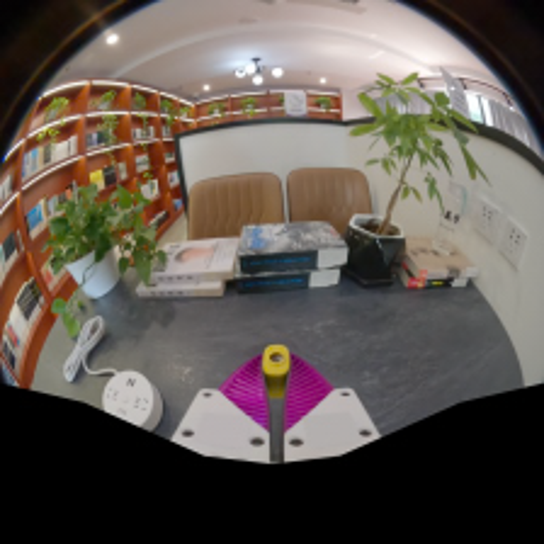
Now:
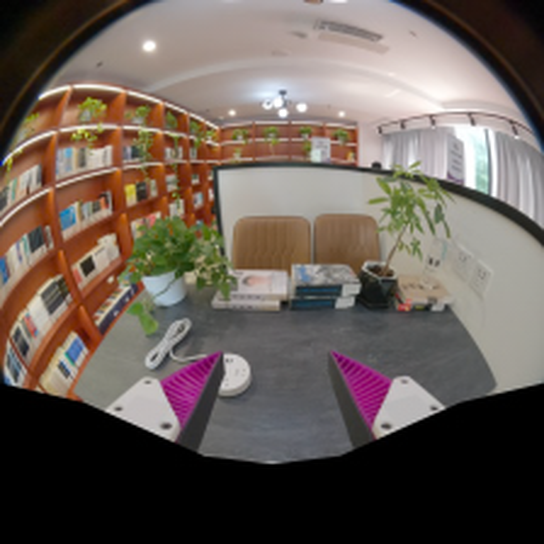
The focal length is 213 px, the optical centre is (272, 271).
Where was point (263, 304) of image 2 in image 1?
[198, 288]
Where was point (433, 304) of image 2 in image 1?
[455, 278]
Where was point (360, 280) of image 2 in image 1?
[346, 242]
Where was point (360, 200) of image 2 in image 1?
[344, 154]
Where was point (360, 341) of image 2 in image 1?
[350, 345]
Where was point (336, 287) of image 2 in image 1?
[307, 255]
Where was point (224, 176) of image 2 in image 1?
[187, 142]
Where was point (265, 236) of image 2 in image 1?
[226, 200]
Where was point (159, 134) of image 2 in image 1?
[125, 116]
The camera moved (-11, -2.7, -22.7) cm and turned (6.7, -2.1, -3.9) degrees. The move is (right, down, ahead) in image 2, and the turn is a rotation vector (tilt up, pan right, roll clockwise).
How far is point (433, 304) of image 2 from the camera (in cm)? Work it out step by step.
Same point in image 1: (455, 278)
Lens distortion: too large to triangulate
Depth ≈ 56.1 cm
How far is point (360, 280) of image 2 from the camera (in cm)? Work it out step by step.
Same point in image 1: (346, 242)
Lens distortion: too large to triangulate
Depth ≈ 64.1 cm
